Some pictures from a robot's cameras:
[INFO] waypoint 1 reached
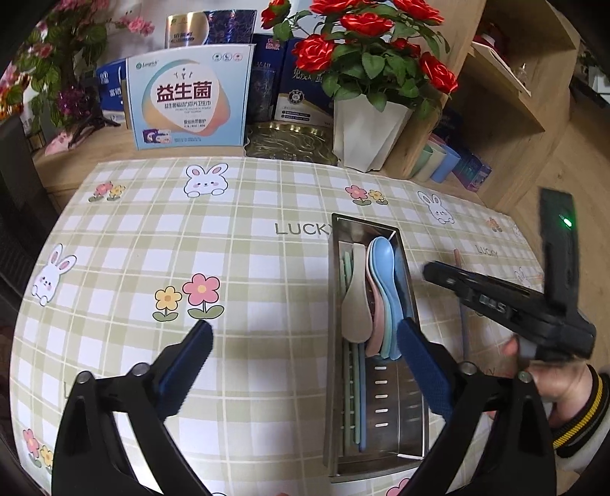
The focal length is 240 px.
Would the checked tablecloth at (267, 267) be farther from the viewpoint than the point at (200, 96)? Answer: Nope.
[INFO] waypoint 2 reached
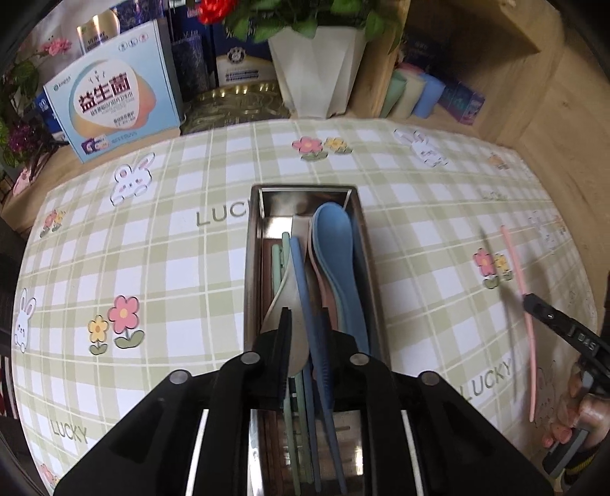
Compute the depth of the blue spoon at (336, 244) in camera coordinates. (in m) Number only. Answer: 0.194
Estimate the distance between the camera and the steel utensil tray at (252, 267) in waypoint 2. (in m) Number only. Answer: 0.166
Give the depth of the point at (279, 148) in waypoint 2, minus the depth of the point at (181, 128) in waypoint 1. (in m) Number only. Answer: -0.115
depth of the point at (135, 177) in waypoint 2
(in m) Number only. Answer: 0.259
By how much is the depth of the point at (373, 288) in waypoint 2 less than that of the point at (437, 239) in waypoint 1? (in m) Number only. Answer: 0.213
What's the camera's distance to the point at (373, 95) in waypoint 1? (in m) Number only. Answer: 0.308
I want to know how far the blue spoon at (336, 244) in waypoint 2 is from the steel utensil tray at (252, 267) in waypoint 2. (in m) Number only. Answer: 0.072
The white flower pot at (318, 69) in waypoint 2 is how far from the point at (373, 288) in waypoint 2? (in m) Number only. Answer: 0.326
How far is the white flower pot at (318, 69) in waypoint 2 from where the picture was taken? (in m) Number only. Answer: 0.276
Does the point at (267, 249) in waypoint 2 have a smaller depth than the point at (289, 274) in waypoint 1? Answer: Yep.
